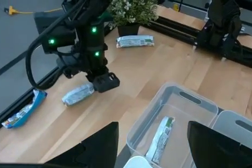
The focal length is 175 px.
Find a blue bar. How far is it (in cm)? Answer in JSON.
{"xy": [22, 110], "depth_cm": 45.2}
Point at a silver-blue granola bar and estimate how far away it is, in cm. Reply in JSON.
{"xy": [77, 94], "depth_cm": 49.1}
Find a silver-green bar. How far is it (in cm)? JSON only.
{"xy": [161, 141], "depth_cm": 39.9}
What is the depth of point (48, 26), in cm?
32.3
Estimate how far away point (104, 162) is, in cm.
7.6
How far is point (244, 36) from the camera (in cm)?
66.8
